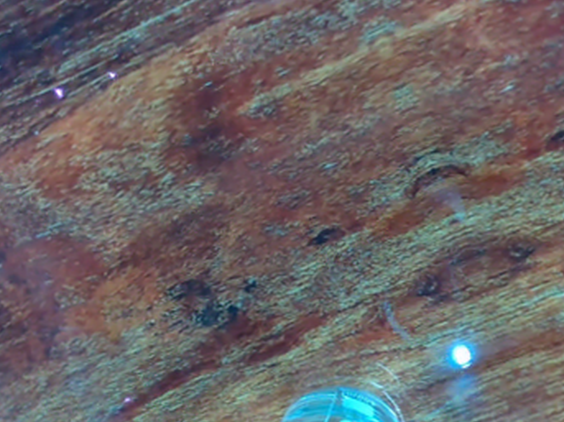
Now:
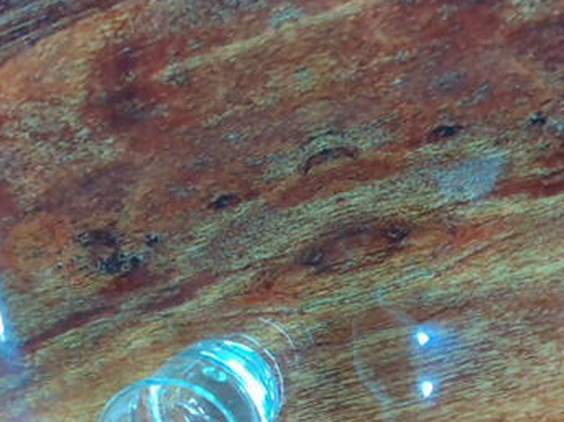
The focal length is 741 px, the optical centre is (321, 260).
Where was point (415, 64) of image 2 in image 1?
[526, 68]
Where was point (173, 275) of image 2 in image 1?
[276, 320]
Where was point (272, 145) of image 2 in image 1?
[374, 170]
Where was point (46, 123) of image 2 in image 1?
[126, 172]
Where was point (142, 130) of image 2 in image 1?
[230, 168]
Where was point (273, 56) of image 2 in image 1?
[369, 75]
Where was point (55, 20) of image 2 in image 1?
[127, 60]
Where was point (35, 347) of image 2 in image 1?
[131, 414]
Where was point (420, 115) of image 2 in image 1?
[536, 122]
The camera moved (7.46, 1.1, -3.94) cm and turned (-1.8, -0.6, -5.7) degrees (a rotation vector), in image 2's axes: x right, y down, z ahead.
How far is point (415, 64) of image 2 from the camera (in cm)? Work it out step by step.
Same point in image 1: (526, 68)
Lens distortion: small
With the camera's turn undone = (526, 68) rotated by (1.8, 0.6, 5.7) degrees = (556, 64)
Disparity in x = 556 - 415 = 141 px
Pixels from centre = 556 - 321 = 235 px
Depth = (focal length · move right - pixels from centre · move ahead) / disparity = (741 · 7.46 - 235 · (-3.94)) / 141 = (5527.86 - (-925.9)) / 141 = 6453.76 / 141 = 45.8 cm
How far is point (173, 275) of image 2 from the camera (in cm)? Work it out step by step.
Same point in image 1: (276, 320)
Lens distortion: small
With the camera's turn undone = (276, 320) rotated by (1.8, 0.6, 5.7) degrees = (279, 292)
Disparity in x = 279 - 173 = 106 px
Pixels from centre = 279 - 321 = -42 px
Depth = (focal length · move right - pixels from centre · move ahead) / disparity = (741 · 7.46 - (-42) · (-3.94)) / 106 = (5527.86 - 165.48) / 106 = 5362.38 / 106 = 50.6 cm
